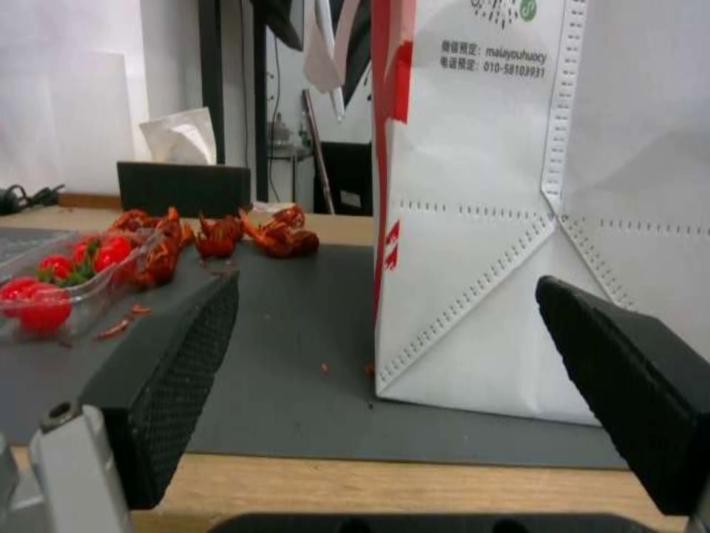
Roughly how far is the bag at (548, 222) from the surface at (257, 59) in the actual scene (cm)? Format: JSON
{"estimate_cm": 123.0}
Looking at this photo, what's the depth of the bag at (548, 222) (cm)? Format: JSON
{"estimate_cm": 19.2}
Tell me if the surface at (464, 207) is beyond 10 centimeters from the camera. Format: JSON
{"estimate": true}
i need the depth for the surface at (257, 59)
Answer in cm. Format: JSON
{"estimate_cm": 122.0}
What distance separates the surface at (569, 477) from the surface at (97, 495) (cm)? Format: JSON
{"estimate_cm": 20.0}
I'm trying to tell which is farther from the camera, the surface at (97, 495) or the surface at (392, 396). Format: JSON
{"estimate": "surface at (392, 396)"}
How far back from the lens is the surface at (569, 477) (cm)? Format: JSON
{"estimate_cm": 18.1}
